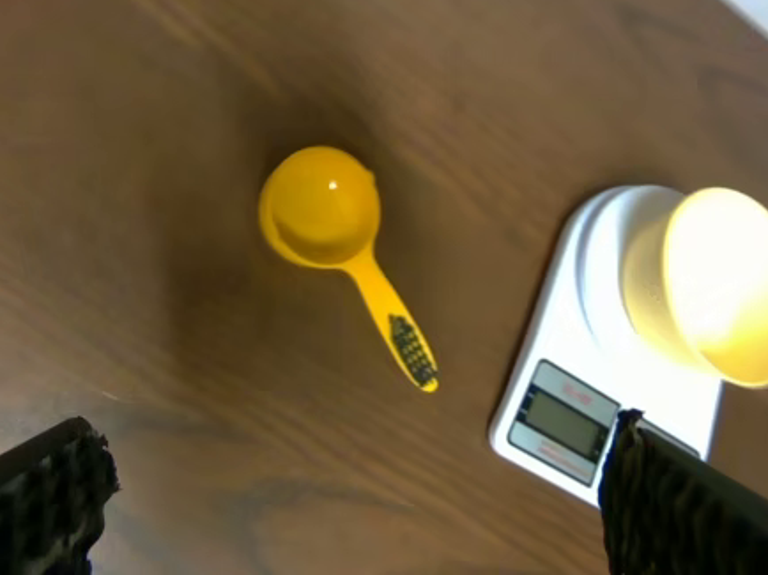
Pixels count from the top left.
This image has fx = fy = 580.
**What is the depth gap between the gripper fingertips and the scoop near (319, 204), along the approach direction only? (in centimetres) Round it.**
23

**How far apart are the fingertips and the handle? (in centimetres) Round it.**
23

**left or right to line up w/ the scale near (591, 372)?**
right

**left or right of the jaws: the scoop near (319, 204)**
left

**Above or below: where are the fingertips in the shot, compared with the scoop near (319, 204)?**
below

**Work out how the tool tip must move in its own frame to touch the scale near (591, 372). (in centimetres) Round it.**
right by 14, down by 15 and forward by 22

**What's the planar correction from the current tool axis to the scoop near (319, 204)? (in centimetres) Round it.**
left by 2 and down by 4

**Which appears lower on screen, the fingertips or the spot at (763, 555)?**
the spot at (763, 555)

